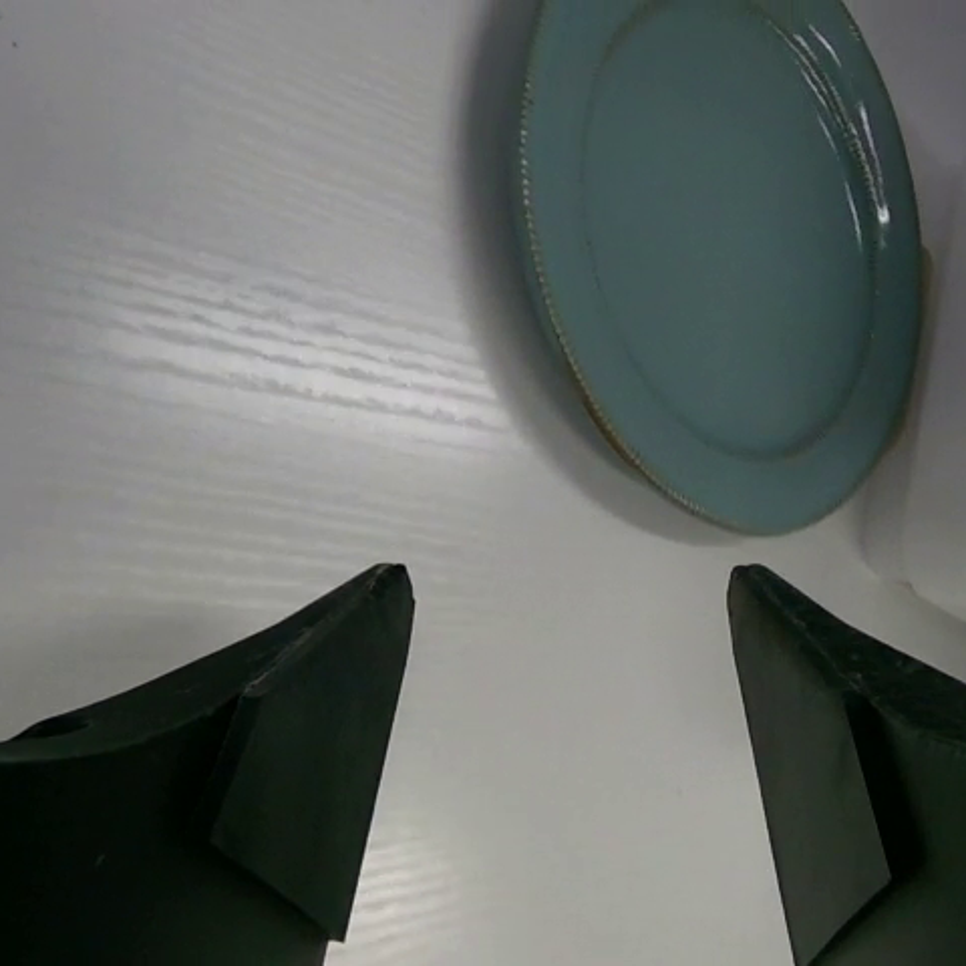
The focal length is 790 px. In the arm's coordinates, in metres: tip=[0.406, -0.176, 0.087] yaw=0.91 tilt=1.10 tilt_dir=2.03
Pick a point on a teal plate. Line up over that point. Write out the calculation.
Teal plate: pixel (719, 212)
Where the gripper would land: (384, 565)
Offset right in the image: about 0.126 m
Offset up in the image: about 0.125 m
Image right, in the arm's axes = (cos(yaw), sin(yaw)) = (cos(0.91), sin(0.91)) = (0.614, 0.790)
Image up, in the arm's axes = (-sin(yaw), cos(yaw)) = (-0.790, 0.614)
Move = offset right * image right + offset up * image up = 0.126 * (0.614, 0.790) + 0.125 * (-0.790, 0.614) = (-0.021, 0.176) m
Goal = tip + move = (0.406, -0.176) + (-0.021, 0.176) = (0.385, 0.000) m
Distance to move = sqrt((-0.021)^2 + 0.176^2) = 0.177 m
Lined up to begin with (within 0.02 m)? 0.177 >= 0.02, so no
